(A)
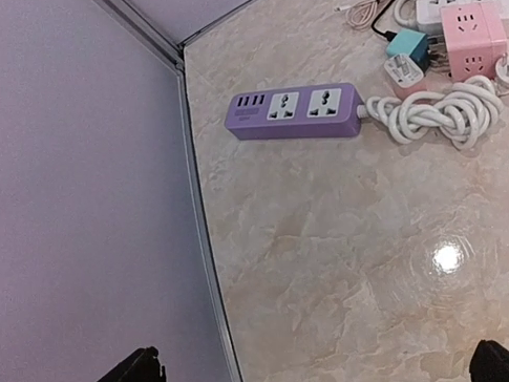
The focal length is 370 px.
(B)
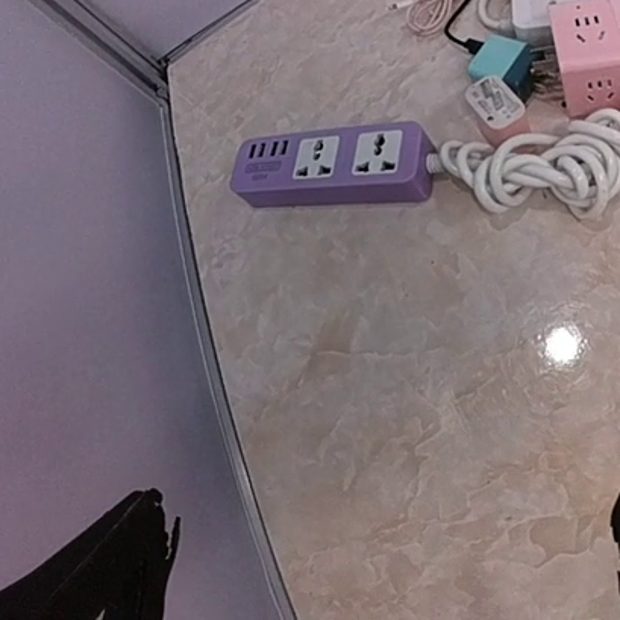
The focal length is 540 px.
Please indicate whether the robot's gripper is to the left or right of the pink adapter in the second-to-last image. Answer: left
